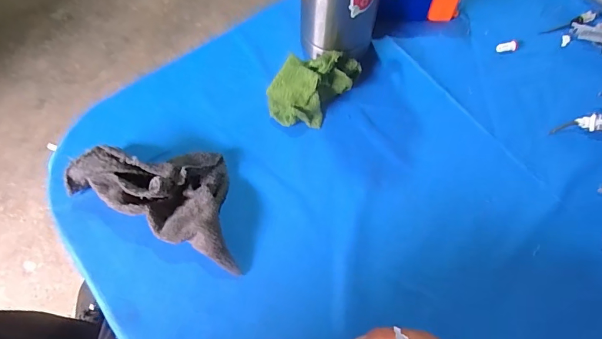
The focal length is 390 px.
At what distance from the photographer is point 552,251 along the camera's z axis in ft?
1.114

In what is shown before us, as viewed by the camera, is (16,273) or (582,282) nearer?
(582,282)

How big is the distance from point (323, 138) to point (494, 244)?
181 millimetres

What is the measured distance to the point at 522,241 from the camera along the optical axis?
0.342 metres

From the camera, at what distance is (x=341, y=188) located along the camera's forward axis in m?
0.363

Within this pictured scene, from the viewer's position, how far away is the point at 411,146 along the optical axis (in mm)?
382

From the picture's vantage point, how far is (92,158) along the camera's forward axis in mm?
337

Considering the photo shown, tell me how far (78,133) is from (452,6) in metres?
0.427

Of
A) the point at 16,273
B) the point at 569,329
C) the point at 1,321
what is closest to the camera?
the point at 569,329

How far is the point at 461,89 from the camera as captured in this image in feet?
1.380

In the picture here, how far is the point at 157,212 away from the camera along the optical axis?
1.087 feet

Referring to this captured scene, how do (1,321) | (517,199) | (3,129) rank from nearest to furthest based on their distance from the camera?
(517,199) → (1,321) → (3,129)

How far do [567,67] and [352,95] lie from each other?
0.802 feet

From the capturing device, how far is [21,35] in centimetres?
123.9

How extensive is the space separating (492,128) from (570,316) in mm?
180

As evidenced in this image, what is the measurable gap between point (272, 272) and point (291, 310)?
0.114ft

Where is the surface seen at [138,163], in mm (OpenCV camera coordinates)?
(-138, -5, 333)

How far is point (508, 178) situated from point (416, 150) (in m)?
0.088

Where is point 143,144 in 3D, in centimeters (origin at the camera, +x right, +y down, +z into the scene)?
(-15.5, -2.5, 38.7)

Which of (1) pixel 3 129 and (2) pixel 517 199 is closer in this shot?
(2) pixel 517 199

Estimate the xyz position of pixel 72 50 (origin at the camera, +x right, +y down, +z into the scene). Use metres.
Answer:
(-0.734, -0.383, 1.264)

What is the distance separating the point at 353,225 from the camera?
0.347 metres
